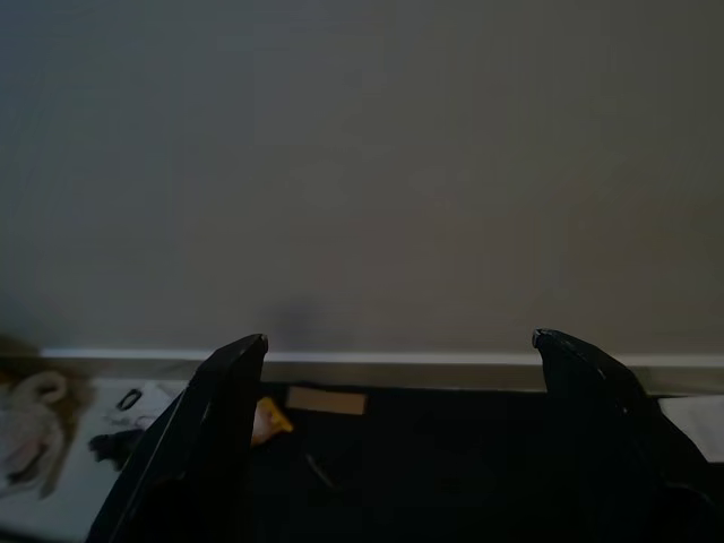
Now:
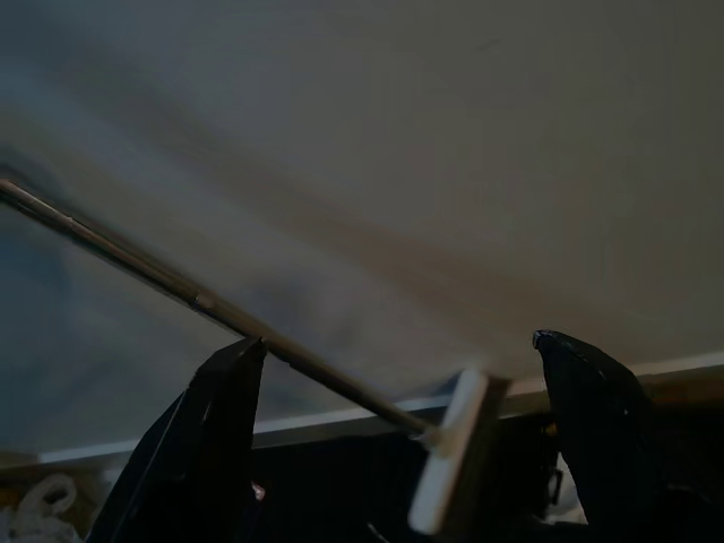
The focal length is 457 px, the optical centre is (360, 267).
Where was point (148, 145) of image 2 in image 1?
[210, 95]
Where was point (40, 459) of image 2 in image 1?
[41, 353]
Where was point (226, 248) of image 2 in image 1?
[243, 181]
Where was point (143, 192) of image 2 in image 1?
[197, 127]
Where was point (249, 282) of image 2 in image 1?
[253, 213]
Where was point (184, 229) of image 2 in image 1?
[218, 160]
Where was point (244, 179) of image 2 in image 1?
[266, 132]
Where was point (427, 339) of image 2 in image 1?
[377, 296]
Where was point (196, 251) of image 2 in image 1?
[221, 179]
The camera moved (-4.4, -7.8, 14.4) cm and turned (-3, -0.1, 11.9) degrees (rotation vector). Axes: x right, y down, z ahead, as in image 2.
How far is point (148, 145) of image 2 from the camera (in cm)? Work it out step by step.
Match in image 1: (210, 95)
Lens distortion: small
Without the rotation = (210, 95) rotated by (3, 0.1, -11.9) degrees = (173, 103)
Parallax in y = 103 - 145 = -42 px
Pixels from centre = 103 - 267 = -164 px
Depth = (focal length × move down - pixels from centre × move ahead) / parallax = (457 × (-7.8) - (-164) × 14.4) / (-42) = (-3564.6 - (-2361.6)) / (-42) = -1203 / (-42) = 28.6 cm
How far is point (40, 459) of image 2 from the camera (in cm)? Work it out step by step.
Match in image 1: (41, 353)
Lens distortion: small
Without the rotation = (41, 353) rotated by (3, 0.1, -11.9) degrees = (68, 391)
Parallax in y = 391 - 459 = -68 px
Pixels from centre = 391 - 267 = 124 px
Depth = (focal length × move down - pixels from centre × move ahead) / parallax = (457 × (-7.8) - 124 × 14.4) / (-68) = (-3564.6 - 1785.6) / (-68) = -5350.2 / (-68) = 78.7 cm
